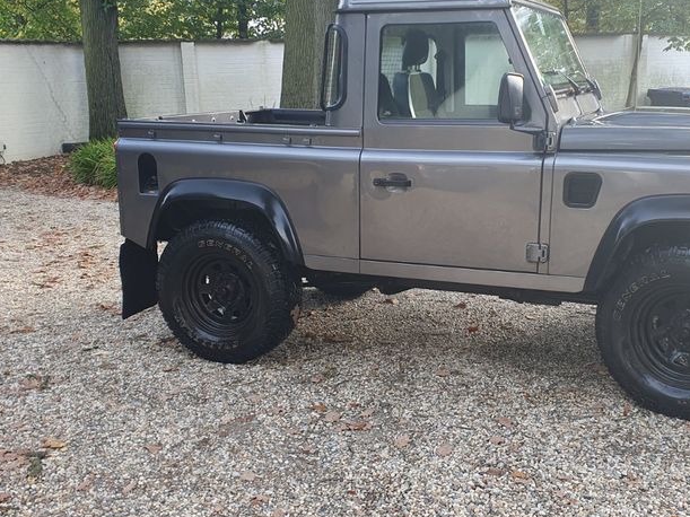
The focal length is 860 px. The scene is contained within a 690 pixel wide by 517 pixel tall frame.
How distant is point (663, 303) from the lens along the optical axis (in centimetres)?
436

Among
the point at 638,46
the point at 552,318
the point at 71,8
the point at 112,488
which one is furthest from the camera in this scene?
the point at 71,8

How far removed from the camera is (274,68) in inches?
694

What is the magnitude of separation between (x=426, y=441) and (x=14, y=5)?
20.9m

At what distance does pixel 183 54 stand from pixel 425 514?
15099 millimetres

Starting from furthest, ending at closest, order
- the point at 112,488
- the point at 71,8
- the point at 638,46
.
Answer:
the point at 71,8 → the point at 638,46 → the point at 112,488

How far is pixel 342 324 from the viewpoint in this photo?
6260 mm

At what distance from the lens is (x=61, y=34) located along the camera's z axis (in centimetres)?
2500

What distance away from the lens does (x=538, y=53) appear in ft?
15.4

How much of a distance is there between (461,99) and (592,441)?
76.2 inches

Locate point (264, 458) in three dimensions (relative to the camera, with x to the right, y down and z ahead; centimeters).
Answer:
(-39, 98, 416)

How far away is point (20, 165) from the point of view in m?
15.8

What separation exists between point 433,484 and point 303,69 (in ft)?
27.9

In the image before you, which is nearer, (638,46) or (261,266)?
(261,266)

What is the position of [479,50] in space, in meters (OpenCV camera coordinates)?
(0.73, -1.12, 4.65)

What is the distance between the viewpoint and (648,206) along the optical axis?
166 inches

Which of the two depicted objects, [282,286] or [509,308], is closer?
[282,286]

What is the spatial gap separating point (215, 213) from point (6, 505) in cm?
227

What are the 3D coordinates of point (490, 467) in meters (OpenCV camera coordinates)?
(0.68, 0.98, 4.00)

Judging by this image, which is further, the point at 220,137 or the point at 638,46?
the point at 638,46

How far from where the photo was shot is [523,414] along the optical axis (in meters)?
4.58

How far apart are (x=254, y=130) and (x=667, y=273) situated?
247 centimetres

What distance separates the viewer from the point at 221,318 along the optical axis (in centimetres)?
548
